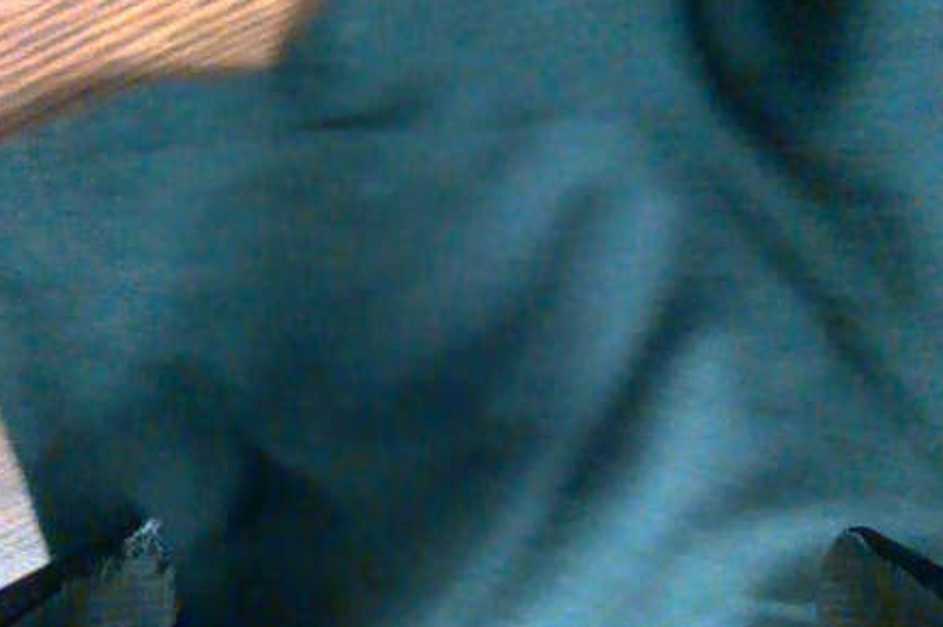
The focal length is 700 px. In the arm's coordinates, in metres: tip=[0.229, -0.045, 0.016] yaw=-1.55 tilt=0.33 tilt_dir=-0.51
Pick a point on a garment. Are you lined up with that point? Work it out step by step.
Garment: pixel (654, 271)
Going straight down, the gripper lands at: (468, 479)
Offset right in the image ~ 0.033 m
Offset up in the image ~ 0.036 m
Image right, in the arm's axes = (cos(yaw), sin(yaw)) = (cos(-1.55), sin(-1.55)) = (0.021, -1.000)
Image up, in the arm's axes = (-sin(yaw), cos(yaw)) = (1.000, 0.021)
Move = offset right * image right + offset up * image up = 0.033 * (0.021, -1.000) + 0.036 * (1.000, 0.021) = (0.037, -0.032) m
Goal = tip + move = (0.229, -0.045) + (0.037, -0.032) = (0.266, -0.077) m
Length of the move = sqrt(0.037**2 + (-0.032)**2) = 0.049 m
Lined up (within 0.02 m)? 0.049 >= 0.02, so no
